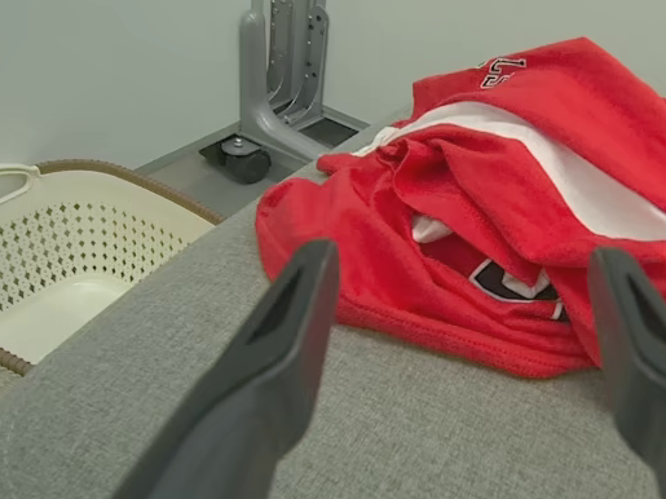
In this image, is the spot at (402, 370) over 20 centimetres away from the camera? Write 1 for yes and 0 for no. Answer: 1
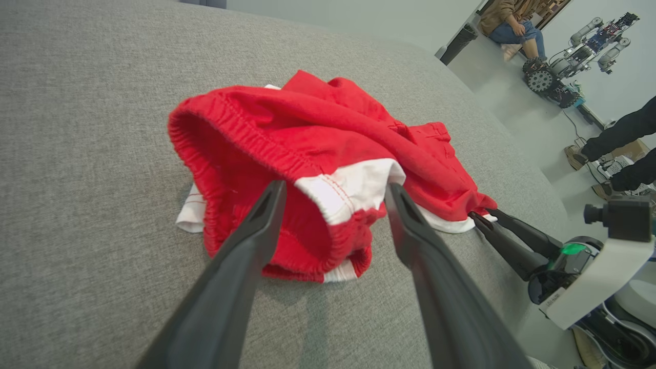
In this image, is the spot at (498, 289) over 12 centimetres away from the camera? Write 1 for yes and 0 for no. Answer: 1
